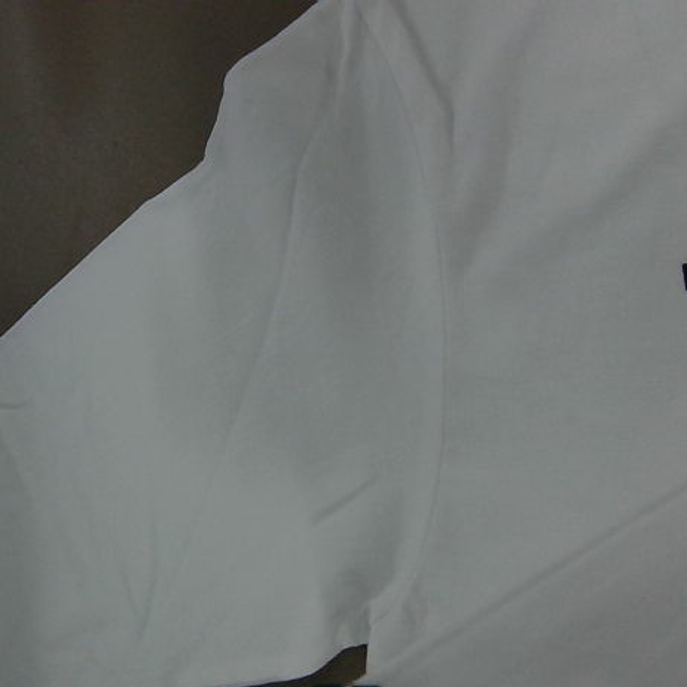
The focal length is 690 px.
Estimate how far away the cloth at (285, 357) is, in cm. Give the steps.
Real size ≈ 26.0 cm
Edges: (285, 30), (285, 678)
Size in the image = 678 − 30 = 648 px
Distance = focal length × real size / size in the image = 690 × 26.0 / 648 = 27.7 cm
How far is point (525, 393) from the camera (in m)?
0.231
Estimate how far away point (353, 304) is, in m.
0.265
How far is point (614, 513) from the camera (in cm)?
21.5
